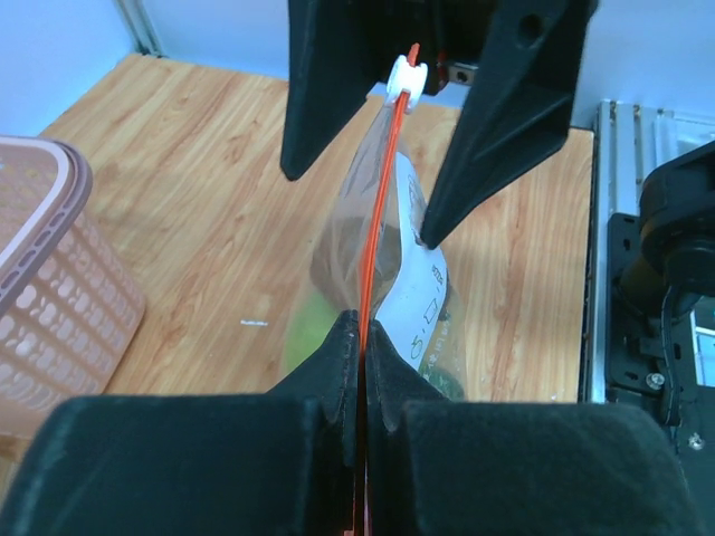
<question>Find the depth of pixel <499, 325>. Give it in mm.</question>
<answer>408mm</answer>
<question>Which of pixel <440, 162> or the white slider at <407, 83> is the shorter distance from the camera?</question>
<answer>the white slider at <407, 83></answer>
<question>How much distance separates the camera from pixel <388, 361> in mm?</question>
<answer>102mm</answer>
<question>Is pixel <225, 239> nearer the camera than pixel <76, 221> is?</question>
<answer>no</answer>
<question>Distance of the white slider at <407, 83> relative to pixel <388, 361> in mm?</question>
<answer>110mm</answer>
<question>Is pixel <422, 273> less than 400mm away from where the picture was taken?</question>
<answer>yes</answer>
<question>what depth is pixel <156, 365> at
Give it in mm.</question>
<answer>395mm</answer>
